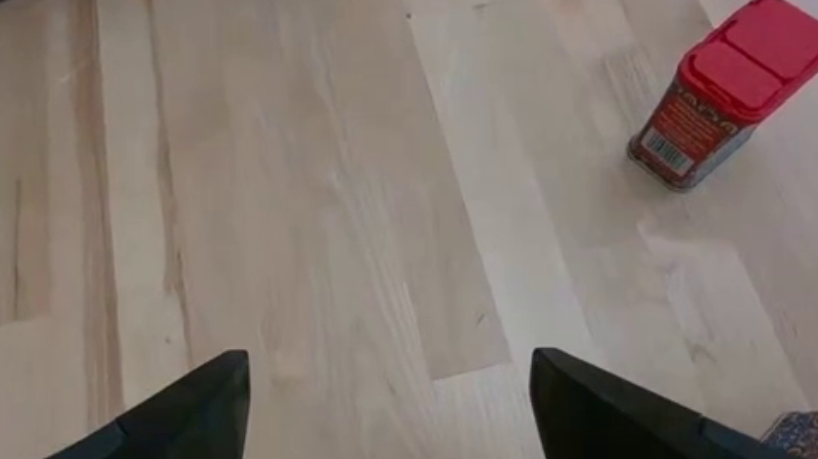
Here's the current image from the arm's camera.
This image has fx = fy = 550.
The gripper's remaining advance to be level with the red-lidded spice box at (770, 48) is 188 mm.
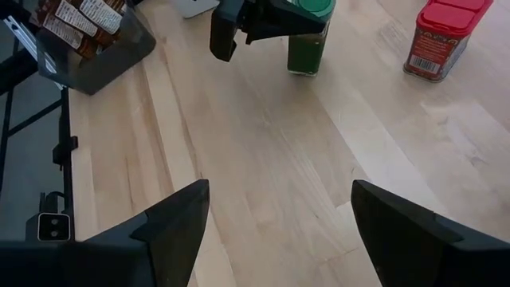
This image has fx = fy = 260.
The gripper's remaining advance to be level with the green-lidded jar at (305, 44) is 230 mm.
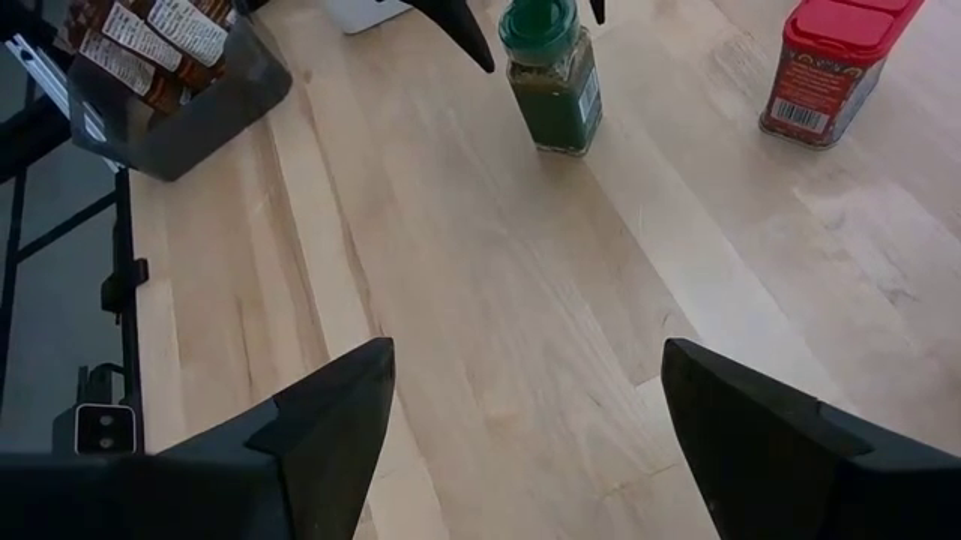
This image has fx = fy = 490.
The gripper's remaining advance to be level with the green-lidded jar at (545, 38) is 195 mm.
